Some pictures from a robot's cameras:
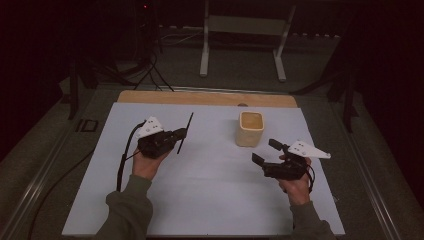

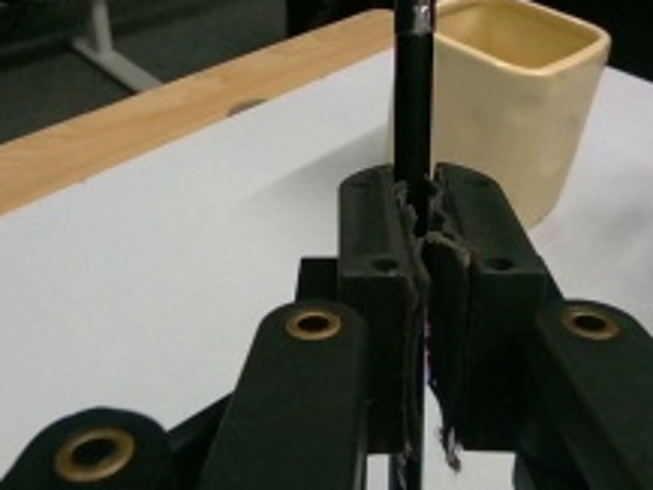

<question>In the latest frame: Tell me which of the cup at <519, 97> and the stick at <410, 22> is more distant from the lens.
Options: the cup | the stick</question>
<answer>the cup</answer>
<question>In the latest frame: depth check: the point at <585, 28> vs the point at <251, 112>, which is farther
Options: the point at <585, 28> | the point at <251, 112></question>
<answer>the point at <251, 112></answer>
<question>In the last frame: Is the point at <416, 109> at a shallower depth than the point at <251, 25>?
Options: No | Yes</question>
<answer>Yes</answer>
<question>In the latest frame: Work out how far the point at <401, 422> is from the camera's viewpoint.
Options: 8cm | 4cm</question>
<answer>8cm</answer>
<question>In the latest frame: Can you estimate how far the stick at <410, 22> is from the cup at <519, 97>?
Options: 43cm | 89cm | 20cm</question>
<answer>20cm</answer>
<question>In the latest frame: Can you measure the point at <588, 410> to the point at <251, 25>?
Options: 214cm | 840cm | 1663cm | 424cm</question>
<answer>214cm</answer>
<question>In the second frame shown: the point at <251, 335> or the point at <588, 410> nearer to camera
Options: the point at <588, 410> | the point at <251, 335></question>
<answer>the point at <588, 410></answer>
